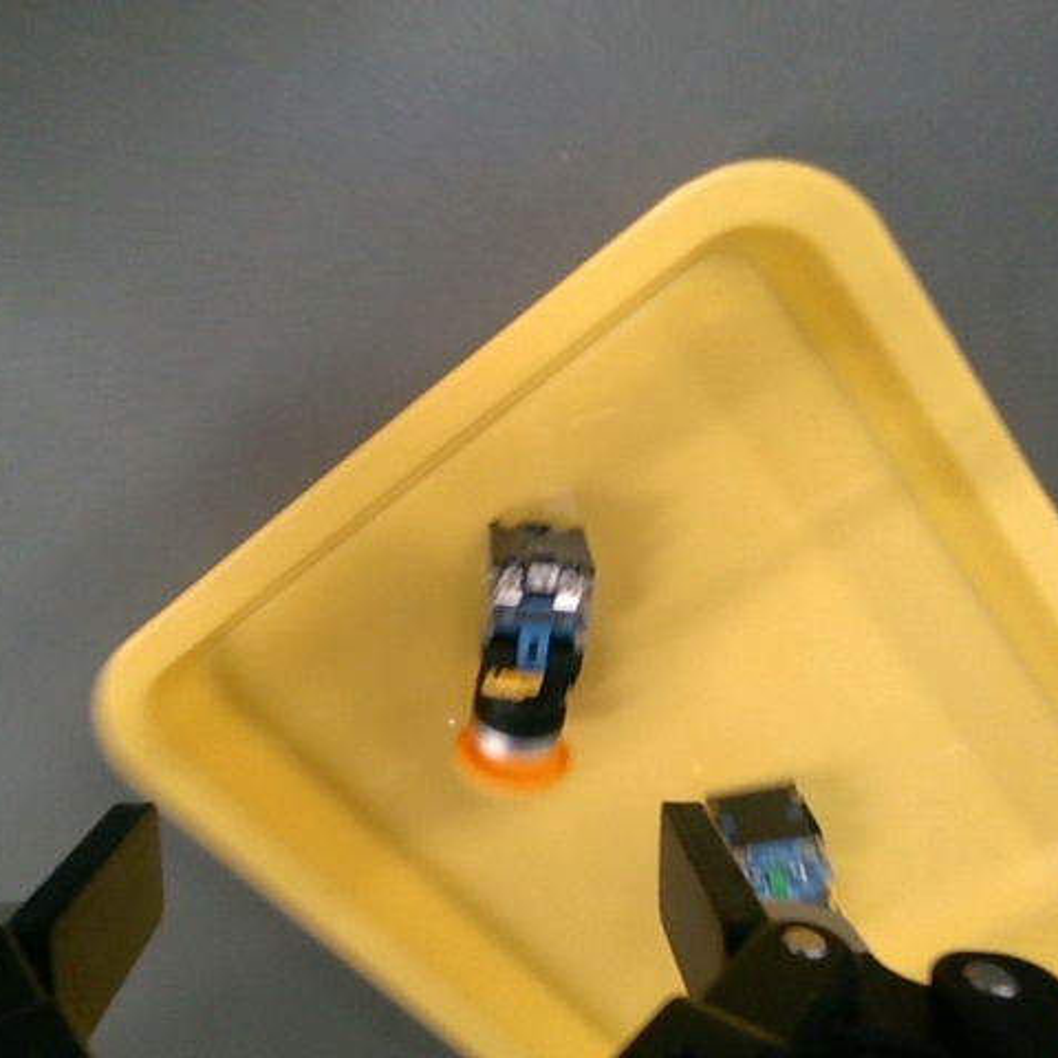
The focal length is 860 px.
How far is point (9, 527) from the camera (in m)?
0.274
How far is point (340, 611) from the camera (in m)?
0.280
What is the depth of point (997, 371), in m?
0.248
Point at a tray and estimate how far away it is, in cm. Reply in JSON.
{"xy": [796, 441], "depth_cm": 25.5}
